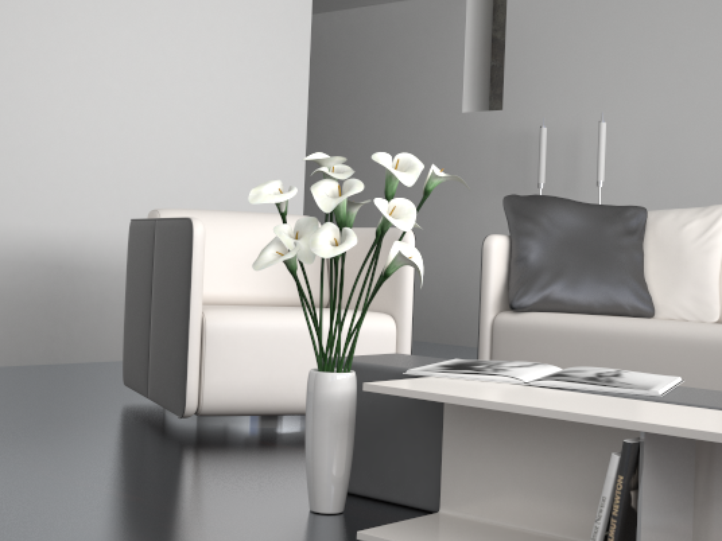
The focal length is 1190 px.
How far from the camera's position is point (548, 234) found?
14.6 feet

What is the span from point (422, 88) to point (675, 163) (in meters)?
1.89

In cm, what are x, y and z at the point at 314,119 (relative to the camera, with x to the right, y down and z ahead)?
(-33, -109, 845)

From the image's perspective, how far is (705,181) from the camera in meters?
6.48

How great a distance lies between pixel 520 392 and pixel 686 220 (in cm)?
241

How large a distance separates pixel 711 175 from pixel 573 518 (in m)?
4.41

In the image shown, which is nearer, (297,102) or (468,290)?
(297,102)

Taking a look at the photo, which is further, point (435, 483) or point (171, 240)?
point (171, 240)

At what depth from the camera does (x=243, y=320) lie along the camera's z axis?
3624mm

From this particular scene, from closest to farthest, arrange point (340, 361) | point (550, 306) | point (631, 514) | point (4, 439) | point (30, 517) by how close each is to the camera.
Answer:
point (631, 514)
point (30, 517)
point (340, 361)
point (4, 439)
point (550, 306)

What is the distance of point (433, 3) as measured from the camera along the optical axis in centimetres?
774

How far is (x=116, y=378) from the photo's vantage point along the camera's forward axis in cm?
493

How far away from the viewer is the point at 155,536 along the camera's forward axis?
235 centimetres

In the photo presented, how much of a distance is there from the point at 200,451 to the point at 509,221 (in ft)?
5.54

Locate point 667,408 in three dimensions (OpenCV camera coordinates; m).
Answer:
(0.56, 0.25, 2.22)

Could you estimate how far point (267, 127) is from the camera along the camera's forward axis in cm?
630

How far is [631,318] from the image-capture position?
420 centimetres

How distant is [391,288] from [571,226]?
95 centimetres

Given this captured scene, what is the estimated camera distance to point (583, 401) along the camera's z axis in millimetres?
2261

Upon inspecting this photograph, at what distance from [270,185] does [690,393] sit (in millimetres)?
975

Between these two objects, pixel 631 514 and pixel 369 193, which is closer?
pixel 631 514

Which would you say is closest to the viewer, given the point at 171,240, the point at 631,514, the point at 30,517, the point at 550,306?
the point at 631,514

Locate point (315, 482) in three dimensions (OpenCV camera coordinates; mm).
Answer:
(-100, 463, 2613)
